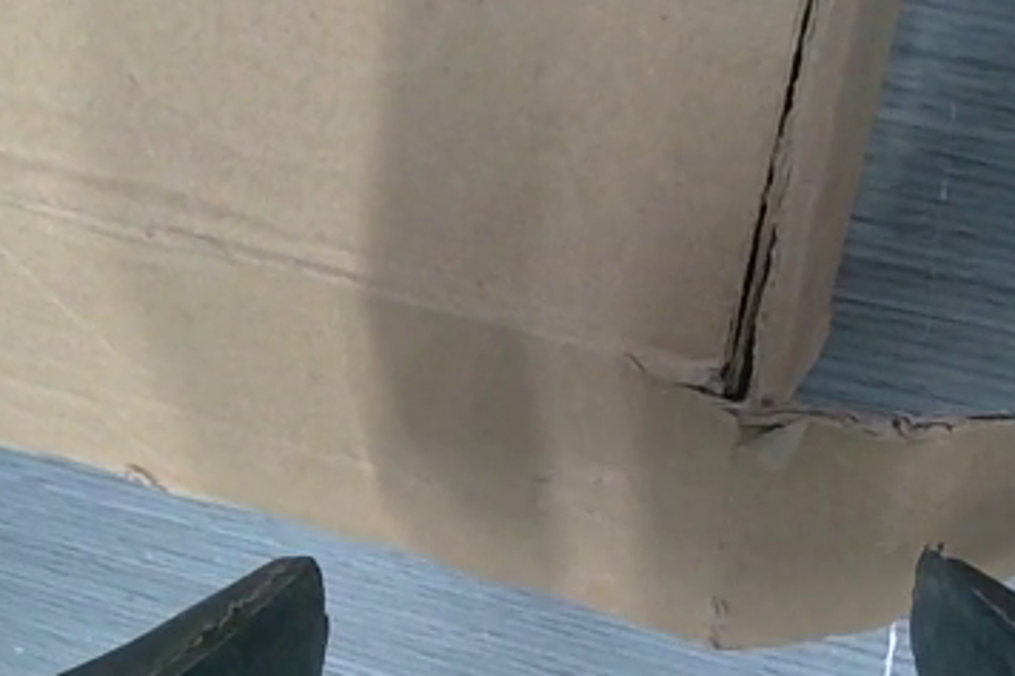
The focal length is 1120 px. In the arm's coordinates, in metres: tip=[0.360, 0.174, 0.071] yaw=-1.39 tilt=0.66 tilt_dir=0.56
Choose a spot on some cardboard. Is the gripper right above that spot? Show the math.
Cardboard: pixel (343, 135)
Where the gripper would land: (701, 456)
Gap right in the picture: about -0.030 m
Gap up in the picture: about 0.056 m
Picture right, in the arm's axes = (cos(yaw), sin(yaw)) = (cos(-1.39), sin(-1.39)) = (0.180, -0.984)
Picture up, in the arm's axes = (-sin(yaw), cos(yaw)) = (0.984, 0.180)
Move = gap right * picture right + gap up * picture up = -0.030 * (0.180, -0.984) + 0.056 * (0.984, 0.180) = (0.050, 0.040) m
Target = tip + move = (0.360, 0.174) + (0.050, 0.040) = (0.410, 0.214) m
Length of the move = sqrt(0.050^2 + 0.040^2) = 0.064 m
Lined up (within 0.02 m)? 0.064 >= 0.02, so no
